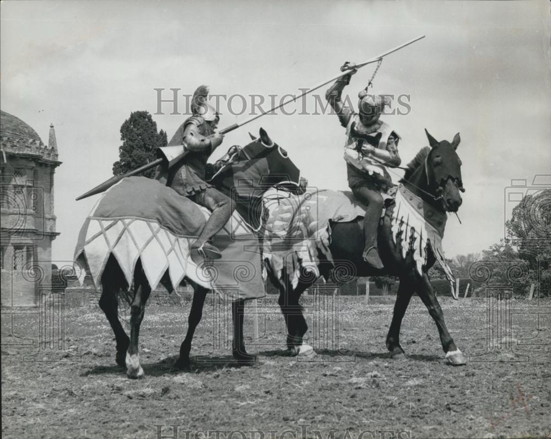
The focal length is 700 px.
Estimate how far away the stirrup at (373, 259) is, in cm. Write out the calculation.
Endpoints: (371, 246), (379, 269)
True size ≈ 27.1 cm
Size in pixels = sqrt((379 - 371)^2 + (269 - 246)^2) = 24 px
Distance = focal length * true size / size in pixels = 700 * 27.1 / 24 = 790.4 cm
